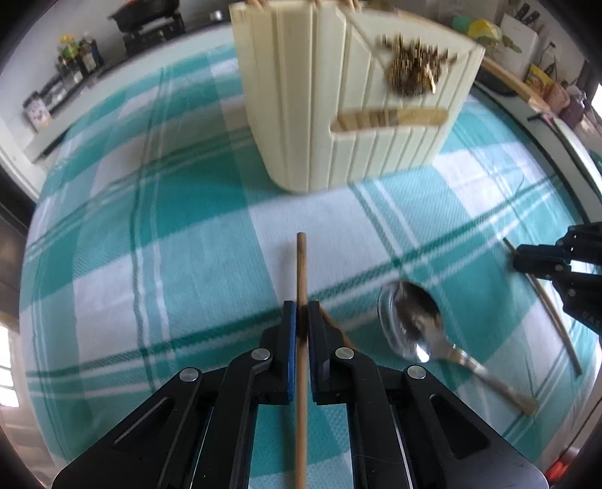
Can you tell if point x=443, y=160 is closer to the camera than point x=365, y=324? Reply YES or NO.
NO

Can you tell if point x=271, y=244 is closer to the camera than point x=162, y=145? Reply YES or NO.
YES

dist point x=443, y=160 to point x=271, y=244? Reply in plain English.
I'd say 18.8 centimeters.

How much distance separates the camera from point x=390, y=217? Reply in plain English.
The camera is 15.8 centimeters from point x=390, y=217.

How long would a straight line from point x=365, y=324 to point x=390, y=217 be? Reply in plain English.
Close to 7.9 centimeters.

